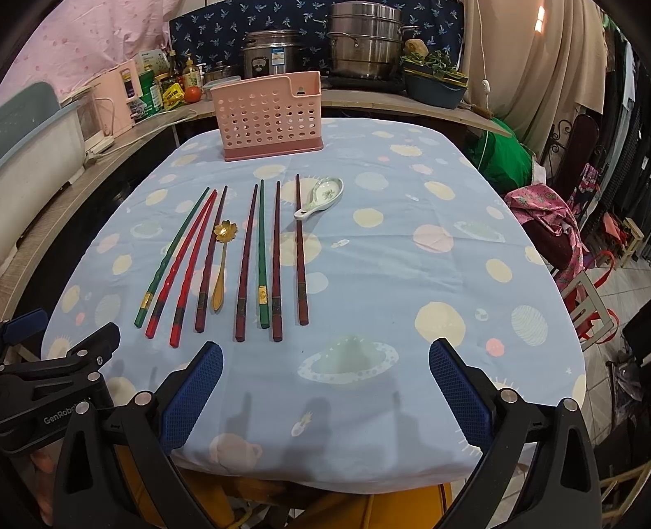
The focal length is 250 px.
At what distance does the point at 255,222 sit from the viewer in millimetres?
292

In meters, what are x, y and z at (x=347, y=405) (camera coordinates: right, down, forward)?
(0.015, 0.099, 0.159)

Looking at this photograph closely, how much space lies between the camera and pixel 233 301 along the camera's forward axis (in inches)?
8.61

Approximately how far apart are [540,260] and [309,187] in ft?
1.095

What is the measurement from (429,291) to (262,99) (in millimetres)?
375

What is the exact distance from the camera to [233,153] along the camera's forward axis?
41.6 centimetres

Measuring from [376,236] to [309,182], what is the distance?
0.456 feet

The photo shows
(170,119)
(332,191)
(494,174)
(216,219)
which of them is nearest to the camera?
(216,219)

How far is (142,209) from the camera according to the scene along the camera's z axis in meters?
0.333

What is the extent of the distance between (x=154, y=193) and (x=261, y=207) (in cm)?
23.4

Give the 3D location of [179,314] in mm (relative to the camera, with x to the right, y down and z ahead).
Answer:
(-135, 45, 205)

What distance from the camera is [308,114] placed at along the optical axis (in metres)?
0.379

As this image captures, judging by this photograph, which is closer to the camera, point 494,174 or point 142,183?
point 142,183

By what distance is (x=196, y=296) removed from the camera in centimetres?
22.3

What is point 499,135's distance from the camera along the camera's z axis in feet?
2.369

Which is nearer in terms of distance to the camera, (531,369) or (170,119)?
(531,369)

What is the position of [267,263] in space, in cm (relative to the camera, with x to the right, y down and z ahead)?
(-5.8, -0.2, 24.9)

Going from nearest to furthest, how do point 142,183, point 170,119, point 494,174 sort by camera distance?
point 142,183 → point 170,119 → point 494,174

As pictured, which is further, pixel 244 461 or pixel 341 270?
pixel 341 270

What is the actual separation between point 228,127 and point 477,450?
53.4cm

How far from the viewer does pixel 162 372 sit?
0.170 m

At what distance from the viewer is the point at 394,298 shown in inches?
8.62

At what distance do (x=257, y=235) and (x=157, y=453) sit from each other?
25.3 cm
